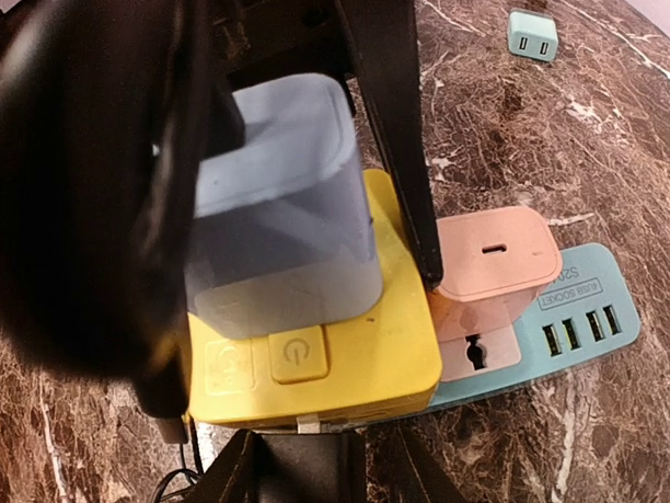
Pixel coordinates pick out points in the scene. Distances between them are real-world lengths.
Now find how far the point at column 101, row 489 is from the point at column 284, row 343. 170mm
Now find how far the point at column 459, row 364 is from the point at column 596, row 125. 215mm
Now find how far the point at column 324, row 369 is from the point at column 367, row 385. 9mm
